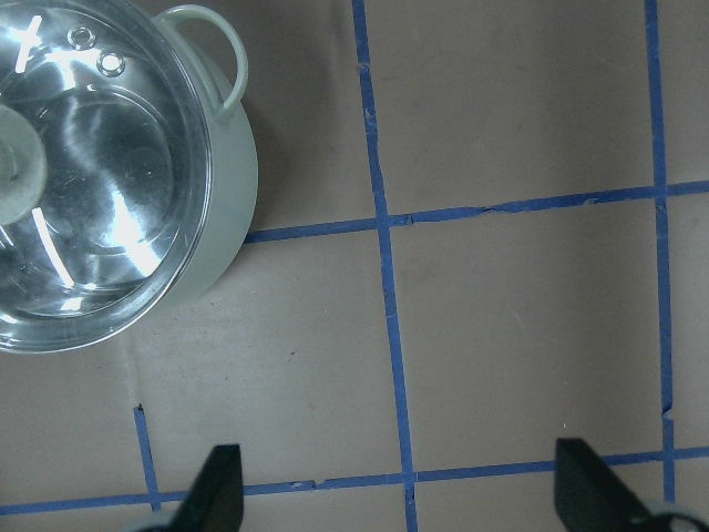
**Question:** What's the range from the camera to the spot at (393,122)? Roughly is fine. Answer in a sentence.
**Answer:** The spot at (393,122) sits about 44 cm away.

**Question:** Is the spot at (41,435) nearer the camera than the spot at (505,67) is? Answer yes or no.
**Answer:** no

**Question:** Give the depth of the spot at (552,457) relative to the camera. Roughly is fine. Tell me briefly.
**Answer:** 47 cm from the camera.

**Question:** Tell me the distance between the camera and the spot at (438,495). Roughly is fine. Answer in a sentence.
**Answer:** I'd say 48 cm.

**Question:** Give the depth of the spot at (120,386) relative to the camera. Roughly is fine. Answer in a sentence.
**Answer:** It's about 48 cm away.

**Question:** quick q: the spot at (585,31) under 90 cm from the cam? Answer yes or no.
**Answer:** yes

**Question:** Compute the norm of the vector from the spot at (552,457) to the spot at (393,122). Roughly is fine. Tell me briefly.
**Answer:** Roughly 33 cm.

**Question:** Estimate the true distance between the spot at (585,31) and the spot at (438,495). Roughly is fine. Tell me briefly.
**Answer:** Estimated: 43 cm.

